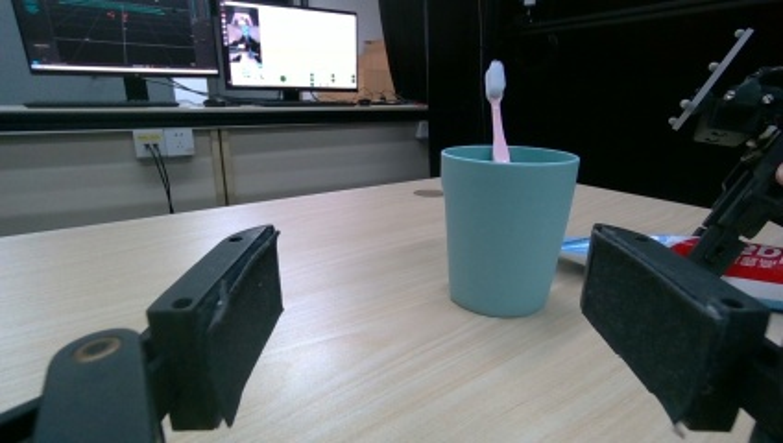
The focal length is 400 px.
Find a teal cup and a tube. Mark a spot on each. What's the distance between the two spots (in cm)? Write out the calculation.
Teal cup: at (508, 229), depth ~ 23.5 cm
Tube: at (752, 261), depth ~ 26.8 cm
Gap in the image plane ~ 17.6 cm
Depth gap = 26.8 - 23.5 = 3.3 cm
Distance = sqrt(gap in the image plane**2 + depth gap**2) = sqrt(17.6**2 + 3.3**2) = 17.9 cm
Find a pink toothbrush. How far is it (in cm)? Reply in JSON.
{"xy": [493, 98], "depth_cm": 30.5}
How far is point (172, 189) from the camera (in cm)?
133.7
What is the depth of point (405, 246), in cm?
37.9
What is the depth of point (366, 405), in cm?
18.5
